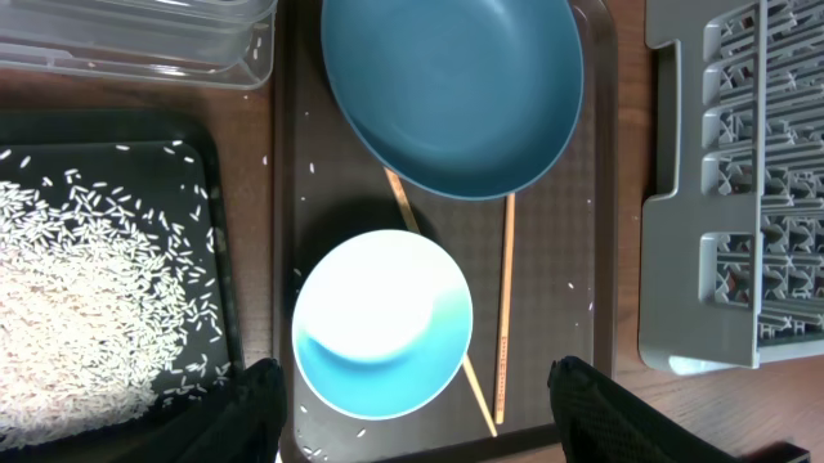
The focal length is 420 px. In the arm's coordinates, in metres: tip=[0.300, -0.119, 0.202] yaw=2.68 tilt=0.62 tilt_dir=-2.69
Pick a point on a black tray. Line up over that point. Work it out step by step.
Black tray: at (67, 139)
Going straight down, the gripper lands at: (300, 294)
Error right in the image: about -0.126 m
Error up in the image: about 0.087 m
Image right, in the arm's axes = (cos(yaw), sin(yaw)) = (cos(2.68), sin(2.68)) = (-0.895, 0.445)
Image up, in the arm's axes = (-sin(yaw), cos(yaw)) = (-0.445, -0.895)
Move = error right * image right + error up * image up = -0.126 * (-0.895, 0.445) + 0.087 * (-0.445, -0.895) = (0.074, -0.134) m
Goal = tip + move = (0.300, -0.119) + (0.074, -0.134) = (0.374, -0.253) m
Distance to move = sqrt(0.074^2 + (-0.134)^2) = 0.153 m
Lined up before the move (within 0.02 m)? 0.153 >= 0.02, so no
